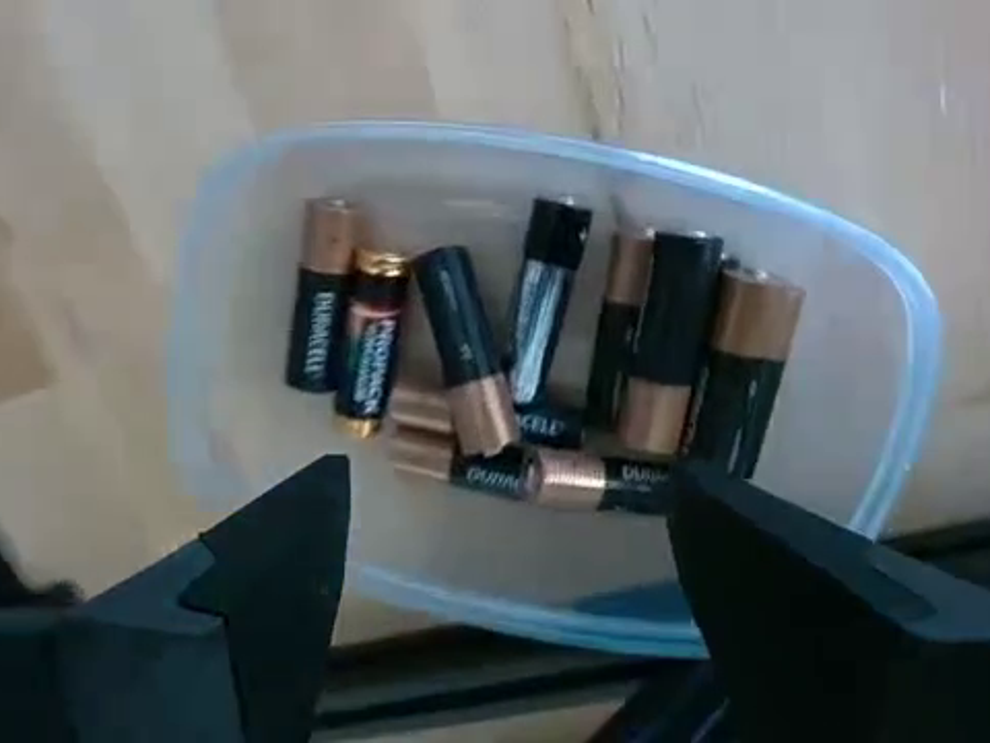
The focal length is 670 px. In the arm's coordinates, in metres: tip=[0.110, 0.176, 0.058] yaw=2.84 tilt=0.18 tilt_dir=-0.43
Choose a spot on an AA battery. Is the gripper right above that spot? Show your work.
AA battery: pixel (333, 219)
Spot straight below the gripper: (546, 369)
Gap right in the picture ≈ -0.052 m
Gap up in the picture ≈ 0.034 m
Picture right, in the arm's axes = (cos(yaw), sin(yaw)) = (cos(2.84), sin(2.84)) = (-0.955, 0.297)
Picture up, in the arm's axes = (-sin(yaw), cos(yaw)) = (-0.297, -0.955)
Move = gap right × picture right + gap up × picture up = -0.052 × (-0.955, 0.297) + 0.034 × (-0.297, -0.955) = (0.040, -0.048) m
New position = tip + move = (0.110, 0.176) + (0.040, -0.048) = (0.150, 0.128) m
Distance to move = √(0.040² + (-0.048)²) = 0.062 m
Lined up (within 0.02 m)? 0.062 ≥ 0.02, so no
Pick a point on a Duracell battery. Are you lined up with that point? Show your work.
Duracell battery: pixel (475, 382)
Spot straight below the gripper: (546, 369)
Gap right in the picture ≈ -0.016 m
Gap up in the picture ≈ -0.003 m
Picture right, in the arm's axes = (cos(yaw), sin(yaw)) = (cos(2.84), sin(2.84)) = (-0.955, 0.297)
Picture up, in the arm's axes = (-sin(yaw), cos(yaw)) = (-0.297, -0.955)
Move = gap right × picture right + gap up × picture up = -0.016 × (-0.955, 0.297) + (-0.003) × (-0.297, -0.955) = (0.016, -0.002) m
New position = tip + move = (0.110, 0.176) + (0.016, -0.002) = (0.126, 0.174) m
Distance to move = √(0.016² + (-0.002)²) = 0.016 m
Lined up (within 0.02 m)? 0.016 < 0.02, so yes
